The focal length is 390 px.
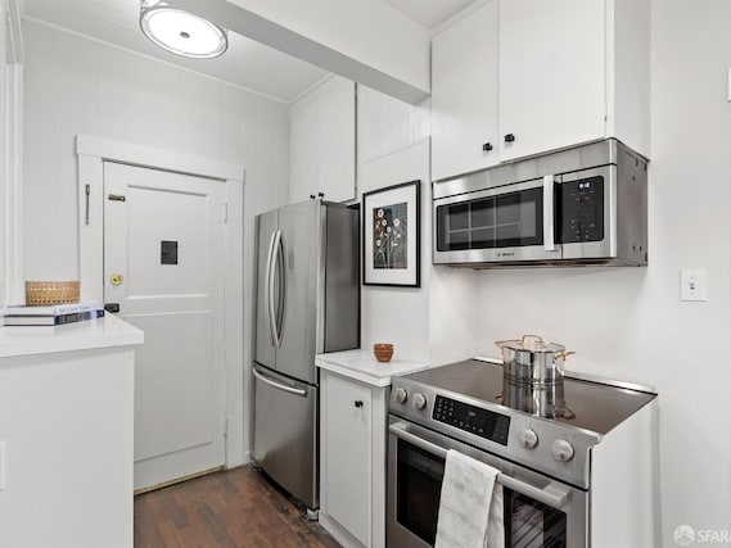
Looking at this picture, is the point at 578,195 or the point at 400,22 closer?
the point at 578,195

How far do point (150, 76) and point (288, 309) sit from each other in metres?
1.79

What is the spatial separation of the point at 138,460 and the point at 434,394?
204cm

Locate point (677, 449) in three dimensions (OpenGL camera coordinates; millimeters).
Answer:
(1186, -671, -1550)

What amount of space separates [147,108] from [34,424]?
2.25 m

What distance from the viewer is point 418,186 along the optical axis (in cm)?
204

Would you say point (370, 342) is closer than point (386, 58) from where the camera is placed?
No

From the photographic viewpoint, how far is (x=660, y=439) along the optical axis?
1.59 metres

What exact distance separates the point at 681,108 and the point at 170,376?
3.01 meters

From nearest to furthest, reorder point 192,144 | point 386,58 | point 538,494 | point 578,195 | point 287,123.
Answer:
point 538,494, point 578,195, point 386,58, point 192,144, point 287,123

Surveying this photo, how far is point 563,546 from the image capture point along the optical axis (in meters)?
1.19

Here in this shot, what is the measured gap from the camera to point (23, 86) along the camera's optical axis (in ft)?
6.83

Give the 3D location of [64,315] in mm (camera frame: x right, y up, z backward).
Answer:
(-1017, -139, -1287)

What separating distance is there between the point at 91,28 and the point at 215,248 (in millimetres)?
1455

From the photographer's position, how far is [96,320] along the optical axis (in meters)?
1.47

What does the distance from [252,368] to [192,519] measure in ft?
3.27

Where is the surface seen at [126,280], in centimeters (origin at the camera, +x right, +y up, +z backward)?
(-151, -4, -242)

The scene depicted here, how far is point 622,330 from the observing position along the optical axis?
5.58 feet

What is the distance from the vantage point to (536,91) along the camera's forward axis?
160cm

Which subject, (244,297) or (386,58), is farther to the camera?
(244,297)

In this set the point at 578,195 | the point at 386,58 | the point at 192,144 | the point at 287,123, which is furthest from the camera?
the point at 287,123

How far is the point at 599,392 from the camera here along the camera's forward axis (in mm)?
1626

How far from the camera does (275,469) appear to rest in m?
2.51
